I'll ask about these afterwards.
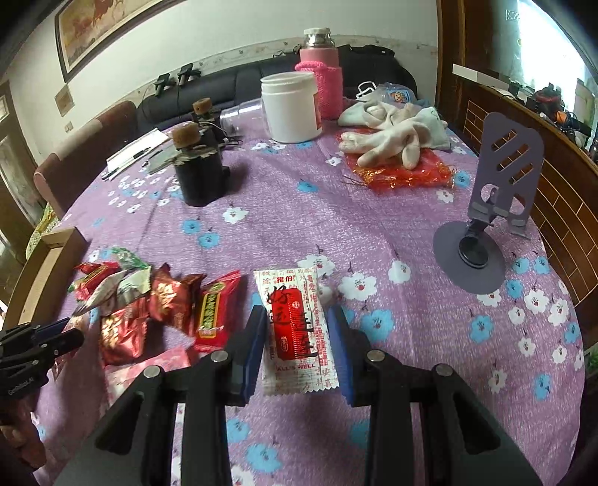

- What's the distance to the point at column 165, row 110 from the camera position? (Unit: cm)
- 109.1 centimetres.
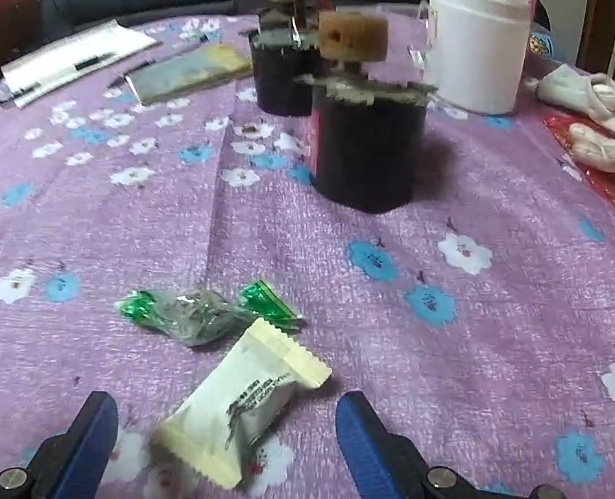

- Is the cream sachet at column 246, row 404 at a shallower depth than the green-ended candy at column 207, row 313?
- Yep.
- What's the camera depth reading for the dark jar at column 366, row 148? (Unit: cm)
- 17.7 centimetres.
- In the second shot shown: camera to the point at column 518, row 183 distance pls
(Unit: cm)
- 19.6 centimetres.
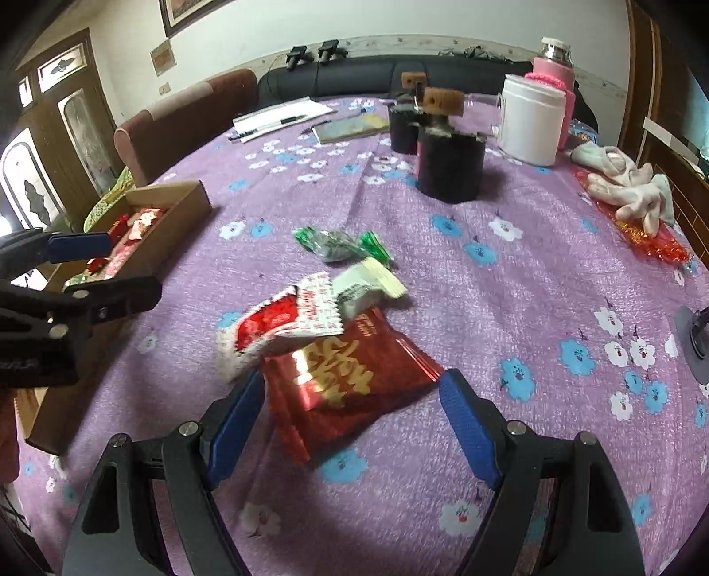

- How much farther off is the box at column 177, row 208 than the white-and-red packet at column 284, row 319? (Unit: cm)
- 7.5 centimetres.
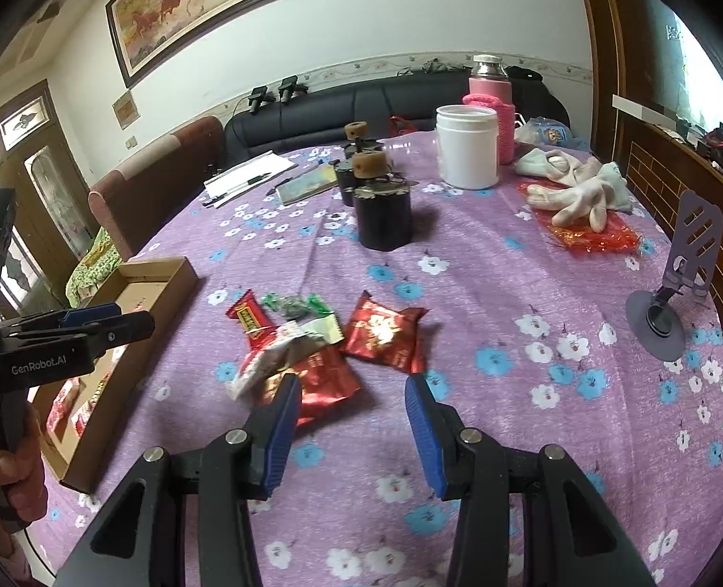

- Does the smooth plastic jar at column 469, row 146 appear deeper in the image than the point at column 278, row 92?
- Nope.
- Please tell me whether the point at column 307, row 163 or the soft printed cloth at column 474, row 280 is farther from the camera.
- The point at column 307, row 163.
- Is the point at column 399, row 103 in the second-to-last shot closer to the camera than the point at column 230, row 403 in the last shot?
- Nope.
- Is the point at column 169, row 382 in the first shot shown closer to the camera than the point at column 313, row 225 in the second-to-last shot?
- Yep.
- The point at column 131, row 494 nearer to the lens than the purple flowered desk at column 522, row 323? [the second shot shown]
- Yep.
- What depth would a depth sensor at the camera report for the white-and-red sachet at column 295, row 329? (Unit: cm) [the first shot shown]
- 11.1 centimetres.
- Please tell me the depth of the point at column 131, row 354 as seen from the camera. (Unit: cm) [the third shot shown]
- 14.8 centimetres.
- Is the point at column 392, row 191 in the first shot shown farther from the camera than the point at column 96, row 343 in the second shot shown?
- Yep.
